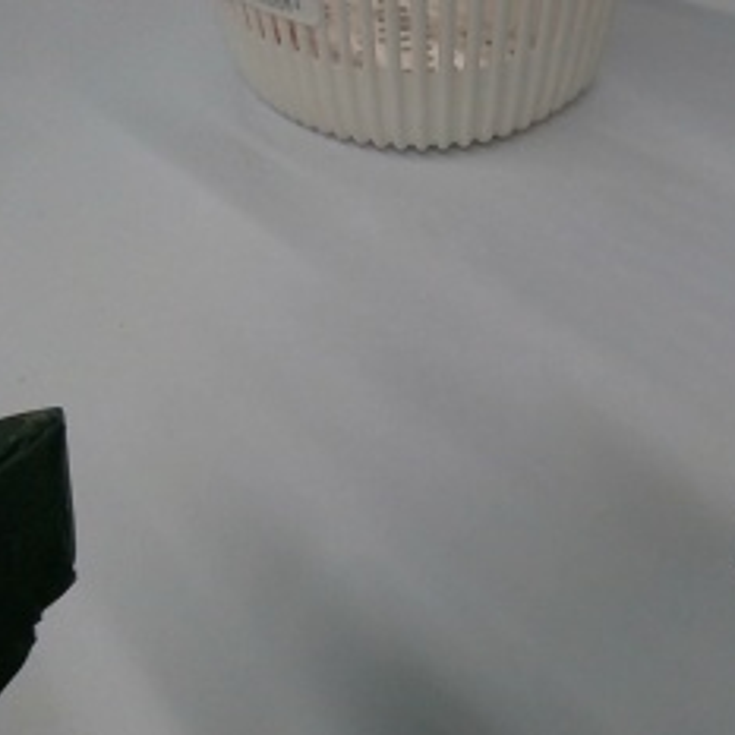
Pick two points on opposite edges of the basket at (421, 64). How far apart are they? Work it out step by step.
Physical size ≈ 12.4 cm
Opposite edges: (244, 74), (594, 74)
Size in the image = 594 - 244 = 350 px
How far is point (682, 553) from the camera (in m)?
0.148
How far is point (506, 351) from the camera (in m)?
0.185
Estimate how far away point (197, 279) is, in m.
0.215
